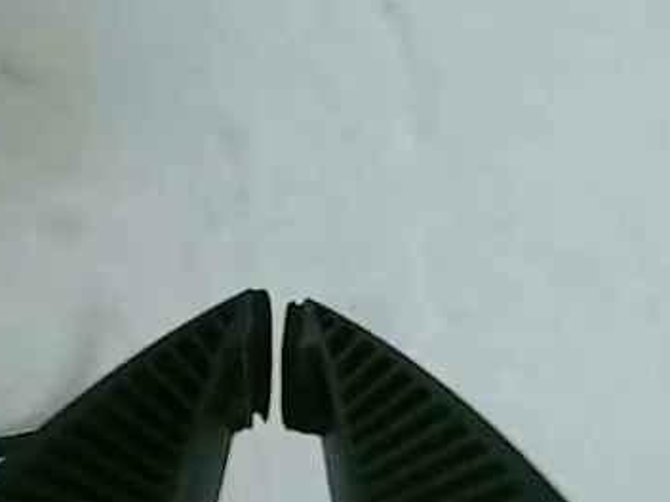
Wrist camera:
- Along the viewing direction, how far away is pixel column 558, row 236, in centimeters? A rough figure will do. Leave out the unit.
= 22
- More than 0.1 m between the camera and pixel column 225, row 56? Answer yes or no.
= Yes.
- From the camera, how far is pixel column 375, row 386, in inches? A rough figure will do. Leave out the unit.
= 4
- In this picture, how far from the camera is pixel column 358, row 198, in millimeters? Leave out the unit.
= 211
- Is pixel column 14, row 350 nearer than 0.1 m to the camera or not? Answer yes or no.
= No.
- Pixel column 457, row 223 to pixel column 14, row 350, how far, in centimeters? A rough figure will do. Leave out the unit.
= 12
